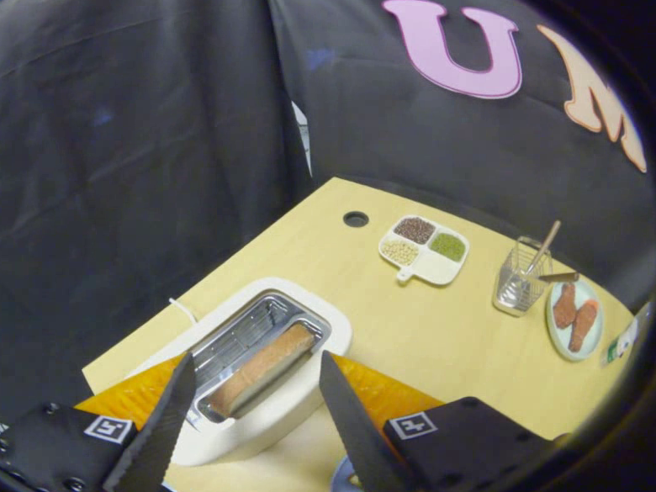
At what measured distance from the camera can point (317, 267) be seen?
0.502m

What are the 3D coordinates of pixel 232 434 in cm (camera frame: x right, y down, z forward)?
(-5.4, 14.5, 13.4)

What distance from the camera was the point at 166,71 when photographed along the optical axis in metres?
0.408

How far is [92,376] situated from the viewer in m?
0.283

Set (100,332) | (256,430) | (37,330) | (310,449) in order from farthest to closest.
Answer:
1. (100,332)
2. (37,330)
3. (310,449)
4. (256,430)

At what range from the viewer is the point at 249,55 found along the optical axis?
1.749 feet

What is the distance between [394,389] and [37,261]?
66.6 centimetres

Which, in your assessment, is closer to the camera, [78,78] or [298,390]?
[298,390]

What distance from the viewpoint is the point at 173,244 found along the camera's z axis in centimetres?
61.3

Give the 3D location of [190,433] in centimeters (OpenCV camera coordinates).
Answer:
(-8.3, 14.7, 12.7)

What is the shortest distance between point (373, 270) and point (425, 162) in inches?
14.88

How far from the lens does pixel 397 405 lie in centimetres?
8.8

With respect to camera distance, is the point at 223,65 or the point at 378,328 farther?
the point at 223,65

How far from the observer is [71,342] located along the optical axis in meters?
0.438

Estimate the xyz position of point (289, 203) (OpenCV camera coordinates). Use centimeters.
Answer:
(-12.0, -15.7, 87.8)

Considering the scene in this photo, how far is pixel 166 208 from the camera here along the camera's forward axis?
56.1 cm

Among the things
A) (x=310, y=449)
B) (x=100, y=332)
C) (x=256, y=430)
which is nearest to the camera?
(x=256, y=430)

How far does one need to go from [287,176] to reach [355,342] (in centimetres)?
62.1

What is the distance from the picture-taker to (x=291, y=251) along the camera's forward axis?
0.538m

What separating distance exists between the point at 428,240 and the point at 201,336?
0.455 m

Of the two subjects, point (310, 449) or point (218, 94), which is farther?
point (218, 94)

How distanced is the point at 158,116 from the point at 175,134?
0.067 meters

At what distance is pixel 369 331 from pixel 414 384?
11.7cm
